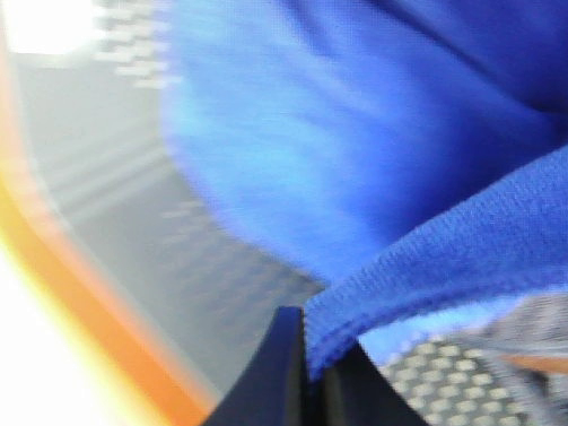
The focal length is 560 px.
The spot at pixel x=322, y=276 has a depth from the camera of 26.3cm.
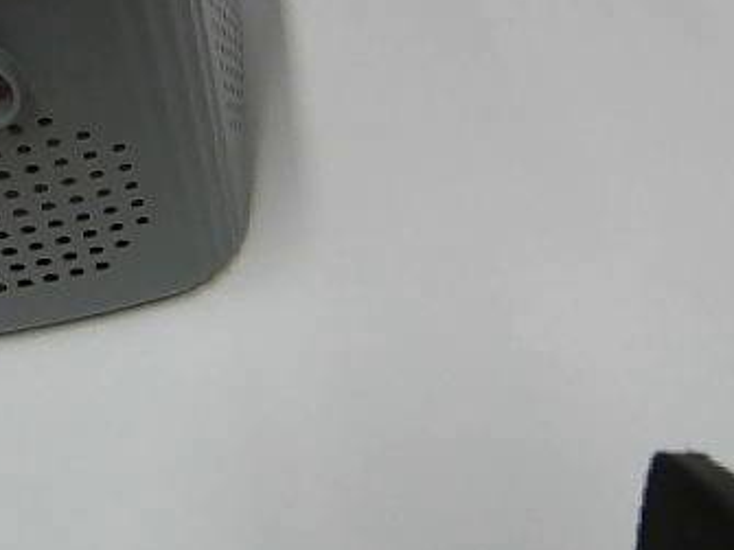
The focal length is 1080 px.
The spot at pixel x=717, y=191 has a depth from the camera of 48.0cm.
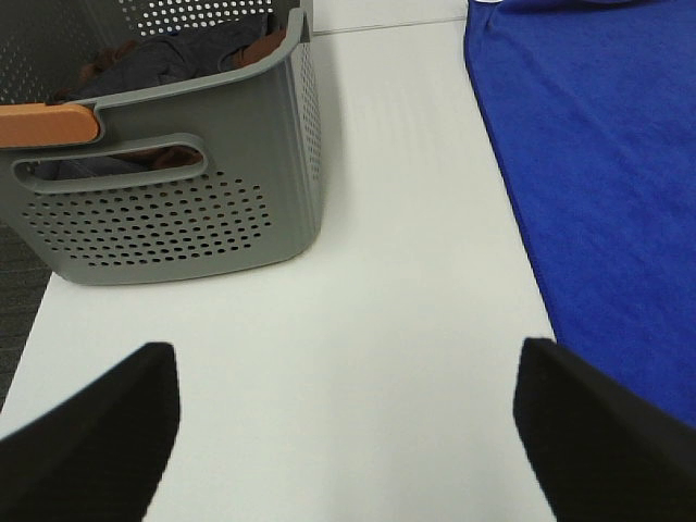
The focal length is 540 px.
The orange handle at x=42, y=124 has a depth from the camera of 30.4cm.
